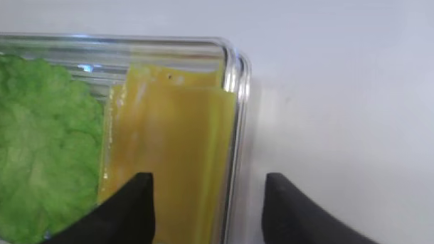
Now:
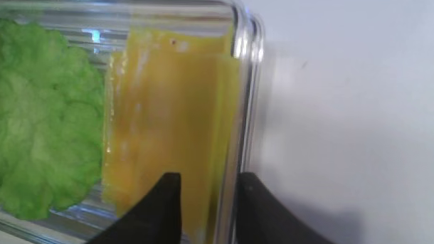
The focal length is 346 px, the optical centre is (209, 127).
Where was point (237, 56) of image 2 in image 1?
[227, 89]
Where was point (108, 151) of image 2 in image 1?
[105, 176]
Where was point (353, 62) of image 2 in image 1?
[329, 96]
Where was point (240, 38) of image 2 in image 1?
[230, 74]
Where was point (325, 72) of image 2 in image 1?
[305, 105]
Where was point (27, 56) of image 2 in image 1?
[31, 88]
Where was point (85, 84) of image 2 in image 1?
[85, 114]
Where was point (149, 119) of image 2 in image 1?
[145, 145]
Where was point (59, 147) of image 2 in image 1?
[57, 174]
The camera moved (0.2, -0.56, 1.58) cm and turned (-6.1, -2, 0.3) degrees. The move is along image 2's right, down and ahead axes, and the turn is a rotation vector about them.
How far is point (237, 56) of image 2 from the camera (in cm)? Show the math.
In image 1: (227, 89)
Lens distortion: small
Without the rotation = (227, 89) rotated by (6.1, 2, -0.3) degrees = (239, 51)
Parallax in y = 51 − 56 = -5 px, too small to triangulate
Estimated depth ≈ 12.7 cm
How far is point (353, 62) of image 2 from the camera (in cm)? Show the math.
In image 1: (329, 96)
Lens distortion: small
Without the rotation = (329, 96) rotated by (6.1, 2, -0.3) degrees = (344, 57)
Parallax in x = 344 − 353 = -9 px, too small to triangulate
Estimated depth ≈ 17.2 cm
